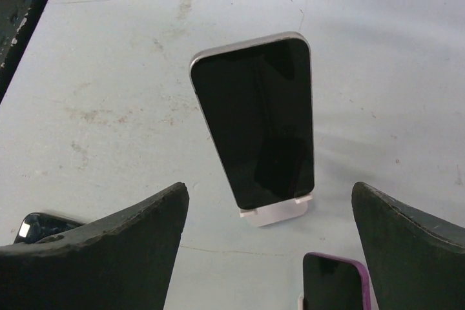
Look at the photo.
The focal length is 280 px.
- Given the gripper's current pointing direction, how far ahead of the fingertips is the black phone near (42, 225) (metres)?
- 0.044 m
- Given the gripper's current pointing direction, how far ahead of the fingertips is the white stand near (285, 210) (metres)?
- 0.059 m
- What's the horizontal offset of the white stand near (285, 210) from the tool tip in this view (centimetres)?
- right by 1.7 cm
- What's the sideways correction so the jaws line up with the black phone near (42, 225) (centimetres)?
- left by 23.7 cm
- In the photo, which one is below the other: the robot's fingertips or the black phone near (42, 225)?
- the black phone near (42, 225)
